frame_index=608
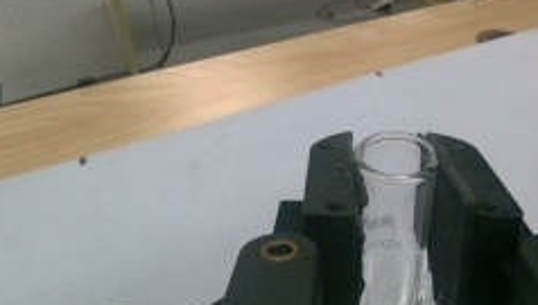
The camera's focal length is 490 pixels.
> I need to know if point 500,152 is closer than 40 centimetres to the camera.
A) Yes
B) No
A
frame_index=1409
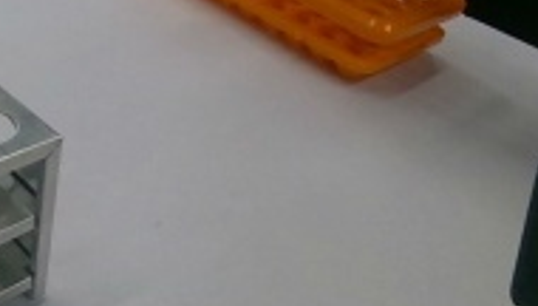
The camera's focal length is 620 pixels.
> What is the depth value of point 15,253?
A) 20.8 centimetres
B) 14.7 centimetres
A
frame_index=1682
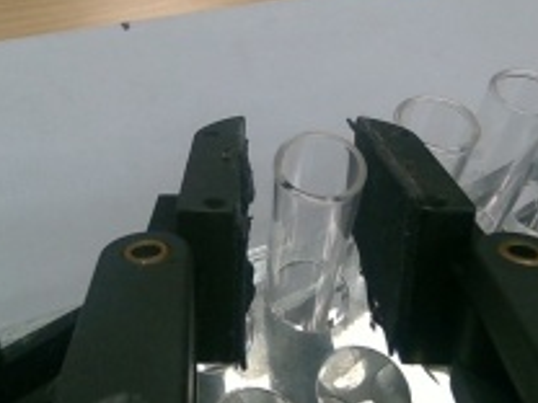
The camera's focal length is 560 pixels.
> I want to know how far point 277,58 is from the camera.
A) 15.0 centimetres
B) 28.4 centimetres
B
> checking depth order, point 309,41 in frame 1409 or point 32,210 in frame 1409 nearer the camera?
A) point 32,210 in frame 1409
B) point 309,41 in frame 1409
A
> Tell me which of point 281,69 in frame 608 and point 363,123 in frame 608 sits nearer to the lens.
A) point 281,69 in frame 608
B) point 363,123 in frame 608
B
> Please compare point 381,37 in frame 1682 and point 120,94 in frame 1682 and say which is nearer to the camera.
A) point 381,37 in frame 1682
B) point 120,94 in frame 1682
B
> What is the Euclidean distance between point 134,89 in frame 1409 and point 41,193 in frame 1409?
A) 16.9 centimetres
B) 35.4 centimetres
A
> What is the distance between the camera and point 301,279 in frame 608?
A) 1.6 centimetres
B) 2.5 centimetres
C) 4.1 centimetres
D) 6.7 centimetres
D
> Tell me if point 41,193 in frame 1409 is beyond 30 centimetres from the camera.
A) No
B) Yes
A
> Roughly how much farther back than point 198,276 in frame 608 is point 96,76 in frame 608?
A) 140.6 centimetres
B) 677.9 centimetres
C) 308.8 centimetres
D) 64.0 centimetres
A
